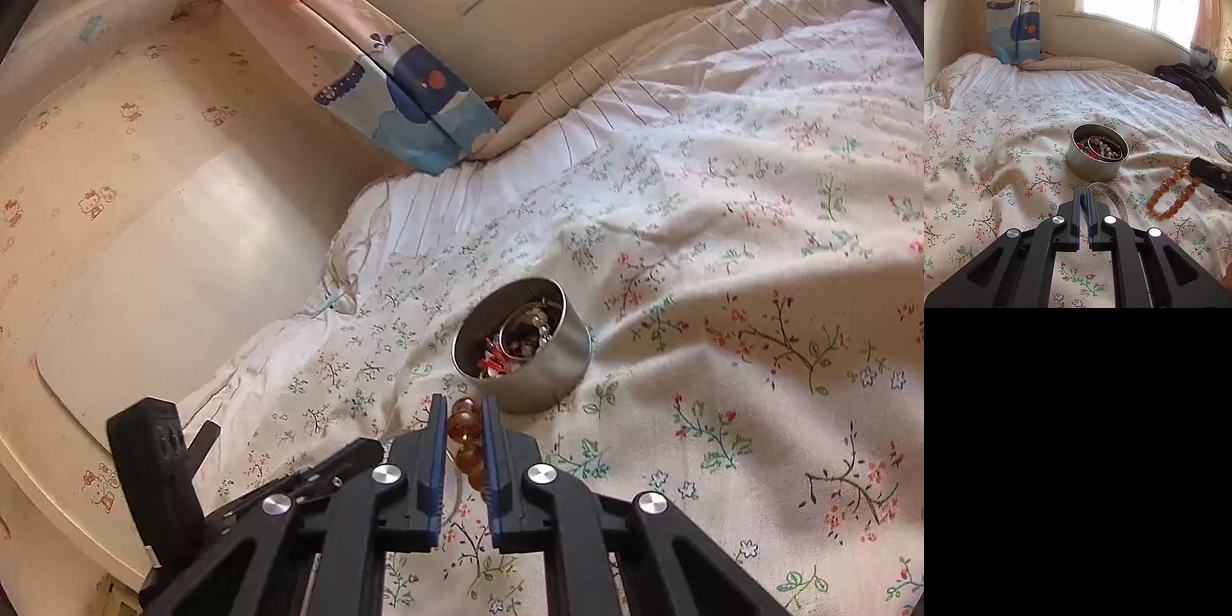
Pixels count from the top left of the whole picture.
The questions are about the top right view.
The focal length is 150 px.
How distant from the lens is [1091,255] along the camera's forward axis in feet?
0.445

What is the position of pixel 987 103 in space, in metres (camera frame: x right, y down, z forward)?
(-0.319, -0.179, 0.423)

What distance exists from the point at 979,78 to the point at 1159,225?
0.742 m

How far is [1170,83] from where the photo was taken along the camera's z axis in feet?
2.252

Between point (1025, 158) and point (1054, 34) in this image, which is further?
point (1054, 34)

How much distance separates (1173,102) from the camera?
0.581m

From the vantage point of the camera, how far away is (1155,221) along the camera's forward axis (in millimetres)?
175

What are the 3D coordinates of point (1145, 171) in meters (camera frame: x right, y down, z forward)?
(0.122, 0.032, 0.246)

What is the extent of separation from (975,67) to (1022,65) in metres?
0.310

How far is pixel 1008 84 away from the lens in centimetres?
52.4

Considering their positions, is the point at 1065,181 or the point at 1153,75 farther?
the point at 1153,75

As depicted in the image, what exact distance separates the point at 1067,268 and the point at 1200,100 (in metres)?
1.062

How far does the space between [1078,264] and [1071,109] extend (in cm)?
35.6

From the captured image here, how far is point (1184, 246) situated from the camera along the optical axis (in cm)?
12.9

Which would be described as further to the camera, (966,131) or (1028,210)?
(966,131)

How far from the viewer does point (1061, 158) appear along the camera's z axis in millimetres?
246

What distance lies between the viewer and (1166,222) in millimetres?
169

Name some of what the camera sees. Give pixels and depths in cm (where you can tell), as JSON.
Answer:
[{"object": "amber bead bracelet", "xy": [1172, 194]}, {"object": "small round lid", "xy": [1224, 149]}, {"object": "blue cartoon curtain", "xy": [1014, 31]}, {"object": "round metal tin", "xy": [1095, 166], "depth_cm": 20.7}, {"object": "floral bedspread", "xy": [986, 147], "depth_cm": 26.1}, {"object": "engraved silver bangle", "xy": [1113, 196]}]
